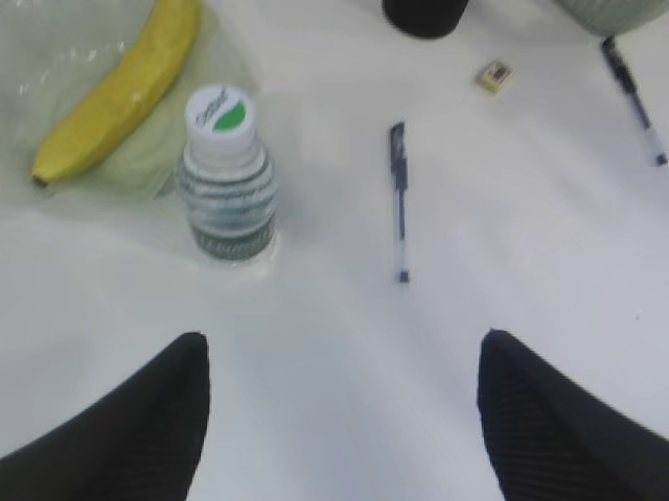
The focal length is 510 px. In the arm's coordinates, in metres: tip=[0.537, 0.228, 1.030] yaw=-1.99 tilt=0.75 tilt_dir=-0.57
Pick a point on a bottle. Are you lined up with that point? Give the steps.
Bottle: pixel (225, 177)
Where the gripper would land if lowered straight down: (285, 411)
Offset right in the picture ≈ -0.043 m
Offset up in the picture ≈ 0.112 m
Picture right, in the arm's axes = (cos(yaw), sin(yaw)) = (cos(-1.99), sin(-1.99)) = (-0.407, -0.913)
Picture up, in the arm's axes = (-sin(yaw), cos(yaw)) = (0.913, -0.407)
Move = offset right · picture right + offset up · picture up = -0.043 · (-0.407, -0.913) + 0.112 · (0.913, -0.407) = (0.120, -0.006) m
New position = tip + move = (0.537, 0.228) + (0.120, -0.006) = (0.657, 0.222) m
Length of the move = √(0.120² + (-0.006)²) = 0.120 m
Lined up (within 0.02 m)? 0.120 ≥ 0.02, so no
